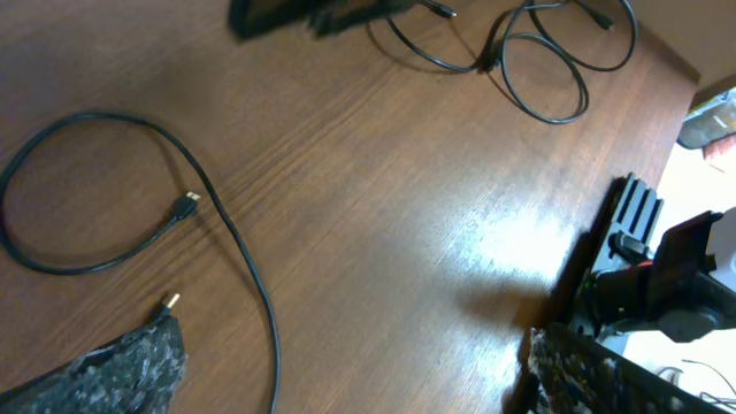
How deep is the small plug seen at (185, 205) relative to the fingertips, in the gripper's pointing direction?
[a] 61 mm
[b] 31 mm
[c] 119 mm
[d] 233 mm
d
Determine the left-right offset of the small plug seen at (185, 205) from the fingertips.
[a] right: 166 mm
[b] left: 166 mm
b
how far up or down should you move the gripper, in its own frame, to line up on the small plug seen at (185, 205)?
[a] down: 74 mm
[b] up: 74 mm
a
